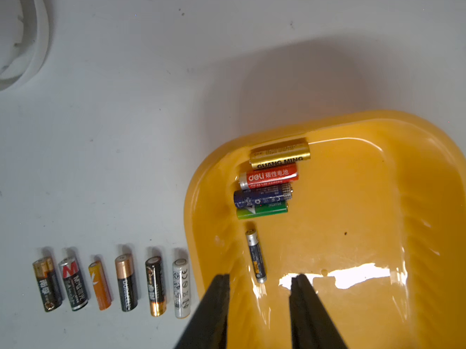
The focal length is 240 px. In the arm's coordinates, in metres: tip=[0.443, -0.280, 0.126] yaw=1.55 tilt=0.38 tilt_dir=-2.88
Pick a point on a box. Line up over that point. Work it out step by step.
Box: pixel (363, 225)
Spot straight below the gripper: (275, 204)
Gap right in the picture: about 0.072 m
Gap up in the picture: about -0.016 m
Picture right, in the arm's axes = (cos(yaw), sin(yaw)) = (cos(1.55), sin(1.55)) = (0.021, 1.000)
Picture up, in the arm's axes = (-sin(yaw), cos(yaw)) = (-1.000, 0.021)
Move = gap right * picture right + gap up * picture up = 0.072 * (0.021, 1.000) + (-0.016) * (-1.000, 0.021) = (0.018, 0.072) m
Target = tip + move = (0.443, -0.280) + (0.018, 0.072) = (0.461, -0.208) m
Length of the move = sqrt(0.018^2 + 0.072^2) = 0.074 m
Lined up to begin with (within 0.02 m)? 0.074 >= 0.02, so no
